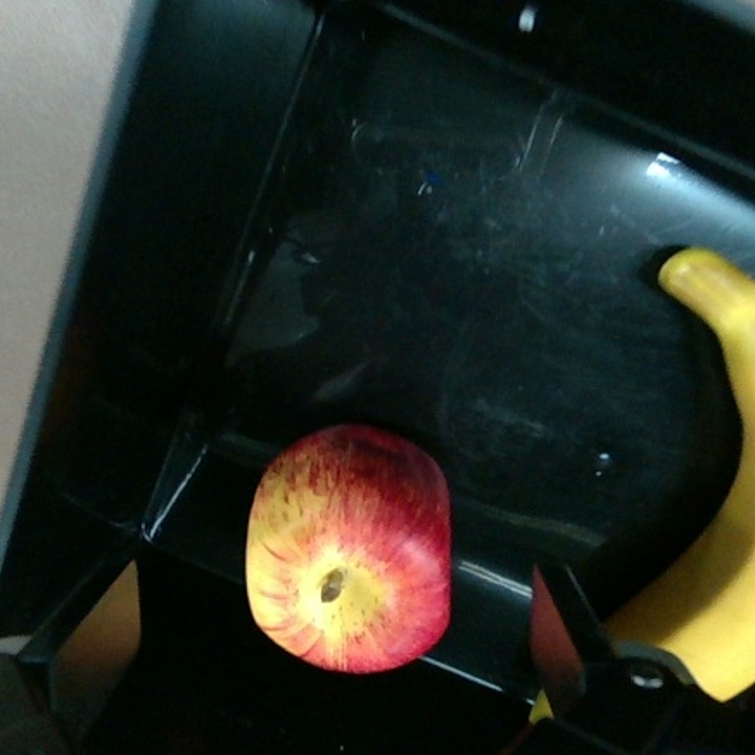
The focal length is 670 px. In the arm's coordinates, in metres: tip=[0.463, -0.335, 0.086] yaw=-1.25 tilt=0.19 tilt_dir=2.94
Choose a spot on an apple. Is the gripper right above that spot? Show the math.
Apple: pixel (349, 520)
Going straight down, the gripper lands at: (348, 548)
Gap right in the picture ≈ 0.000 m
Gap up in the picture ≈ 0.007 m
Picture right, in the arm's axes = (cos(yaw), sin(yaw)) = (cos(-1.25), sin(-1.25)) = (0.315, -0.949)
Picture up, in the arm's axes = (-sin(yaw), cos(yaw)) = (0.949, 0.315)
Move = gap right × picture right + gap up × picture up = 0.000 × (0.315, -0.949) + 0.007 × (0.949, 0.315) = (0.007, 0.002) m
Goal = tip + move = (0.463, -0.335) + (0.007, 0.002) = (0.470, -0.333) m
Length of the move = √(0.007² + 0.002²) = 0.007 m
Lined up (within 0.02 m)? 0.007 < 0.02, so yes
